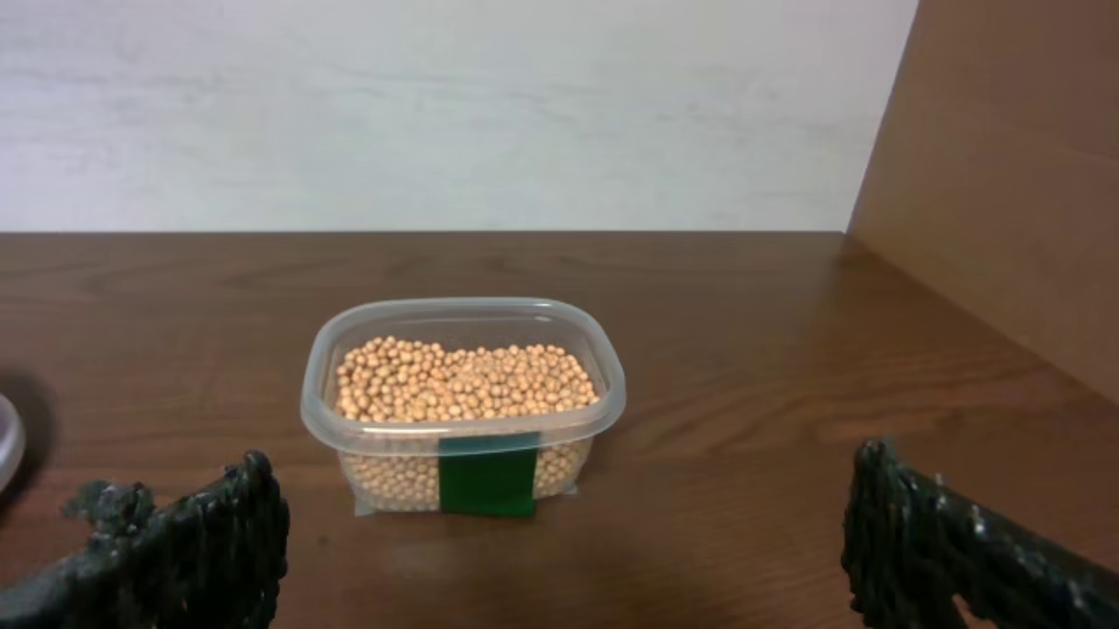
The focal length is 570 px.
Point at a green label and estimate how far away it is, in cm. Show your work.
Position in the image: (483, 479)
Endpoints: (439, 475), (534, 475)
Apparent span = 534 - 439 = 95 px
True span ≈ 4.5 cm
Depth = focal length × true span / apparent span = 570 × 4.5 / 95 = 27.0 cm
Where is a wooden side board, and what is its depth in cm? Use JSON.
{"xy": [988, 200], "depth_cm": 54.6}
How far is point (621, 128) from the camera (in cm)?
60.5
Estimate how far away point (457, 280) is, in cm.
51.8
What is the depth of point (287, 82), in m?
0.512
